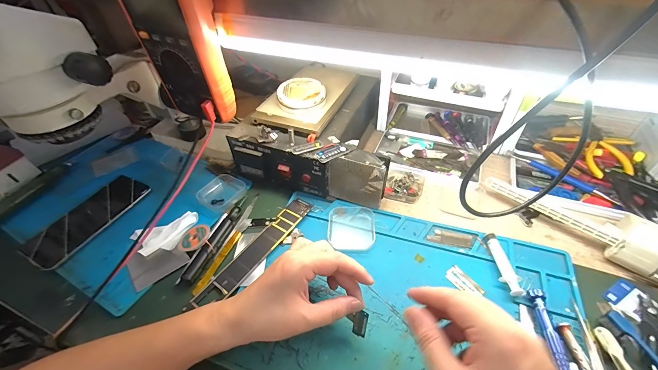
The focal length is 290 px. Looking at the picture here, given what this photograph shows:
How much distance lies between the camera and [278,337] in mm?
267

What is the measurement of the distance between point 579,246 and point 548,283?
85 millimetres

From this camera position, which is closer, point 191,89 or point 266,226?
point 191,89

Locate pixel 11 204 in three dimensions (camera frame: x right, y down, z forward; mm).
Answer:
(-477, 29, 438)

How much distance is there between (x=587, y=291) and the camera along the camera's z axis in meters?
0.333

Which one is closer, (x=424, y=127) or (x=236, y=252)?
(x=236, y=252)

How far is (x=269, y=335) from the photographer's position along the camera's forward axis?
0.875 ft

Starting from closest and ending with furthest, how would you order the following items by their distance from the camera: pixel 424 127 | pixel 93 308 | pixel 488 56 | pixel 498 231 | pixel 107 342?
pixel 488 56 < pixel 107 342 < pixel 93 308 < pixel 498 231 < pixel 424 127

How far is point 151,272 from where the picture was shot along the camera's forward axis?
0.370m

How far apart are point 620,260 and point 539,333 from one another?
0.477ft

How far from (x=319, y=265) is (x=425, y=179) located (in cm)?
26.0

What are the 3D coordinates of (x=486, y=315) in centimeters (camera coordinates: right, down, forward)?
(10.5, 8.7, 19.4)

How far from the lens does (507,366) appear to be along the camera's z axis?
0.170 m

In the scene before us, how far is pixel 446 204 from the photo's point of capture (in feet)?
1.436

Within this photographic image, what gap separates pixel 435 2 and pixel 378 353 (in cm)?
32.6

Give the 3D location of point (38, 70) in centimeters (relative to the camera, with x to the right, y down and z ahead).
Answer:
(-28.2, -11.1, 28.3)

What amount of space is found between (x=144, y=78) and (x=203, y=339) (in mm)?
339

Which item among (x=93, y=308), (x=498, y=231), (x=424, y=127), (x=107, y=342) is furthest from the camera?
(x=424, y=127)

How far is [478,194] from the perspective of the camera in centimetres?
44.0

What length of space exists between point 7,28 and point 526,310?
57.9cm

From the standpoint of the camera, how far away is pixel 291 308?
264mm

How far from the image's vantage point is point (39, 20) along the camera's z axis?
0.898 feet

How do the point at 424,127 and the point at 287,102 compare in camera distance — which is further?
the point at 424,127
